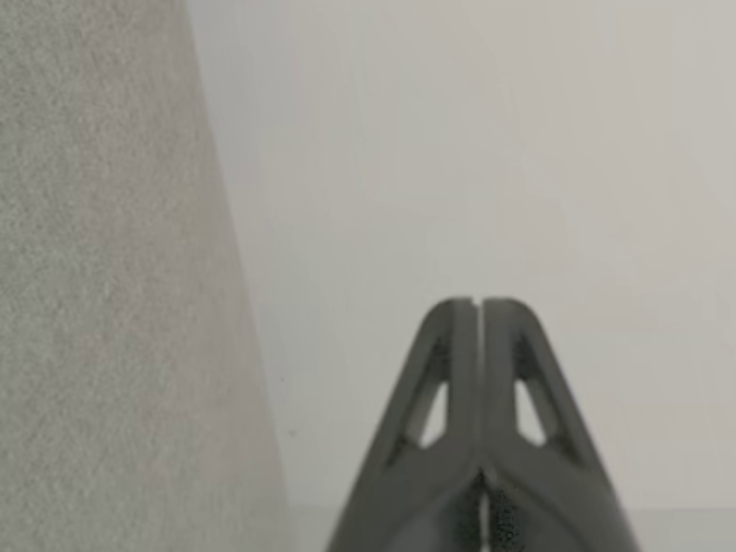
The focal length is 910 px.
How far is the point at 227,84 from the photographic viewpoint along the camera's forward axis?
64.4 cm

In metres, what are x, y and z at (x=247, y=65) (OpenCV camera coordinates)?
(-0.081, -0.147, 0.634)

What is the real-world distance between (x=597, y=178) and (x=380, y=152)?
15.6 cm

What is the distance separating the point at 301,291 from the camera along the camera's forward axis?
2.474 feet

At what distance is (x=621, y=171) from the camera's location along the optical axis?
0.60 m

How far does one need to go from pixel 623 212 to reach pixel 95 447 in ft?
1.37

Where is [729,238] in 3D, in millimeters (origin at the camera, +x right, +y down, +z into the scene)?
(252, -26, 609)

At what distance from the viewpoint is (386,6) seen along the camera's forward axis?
0.58 meters

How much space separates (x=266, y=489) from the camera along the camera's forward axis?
1.785 ft

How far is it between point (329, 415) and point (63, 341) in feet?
1.86

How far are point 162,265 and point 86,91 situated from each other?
0.293 ft

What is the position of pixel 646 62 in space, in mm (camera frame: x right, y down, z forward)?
(177, -136, 551)

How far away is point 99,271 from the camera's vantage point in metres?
0.31

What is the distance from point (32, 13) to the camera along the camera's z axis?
26.4cm

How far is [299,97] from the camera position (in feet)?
2.10

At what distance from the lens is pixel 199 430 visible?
41.5 centimetres
